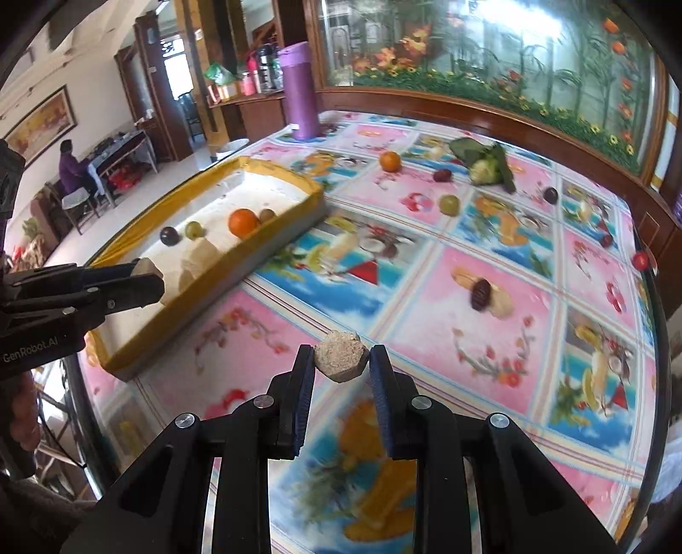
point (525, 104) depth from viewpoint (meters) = 0.714
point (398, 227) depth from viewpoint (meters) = 0.271
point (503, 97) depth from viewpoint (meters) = 0.763
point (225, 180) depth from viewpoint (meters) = 0.348
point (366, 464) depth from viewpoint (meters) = 0.134
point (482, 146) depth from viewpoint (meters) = 0.327
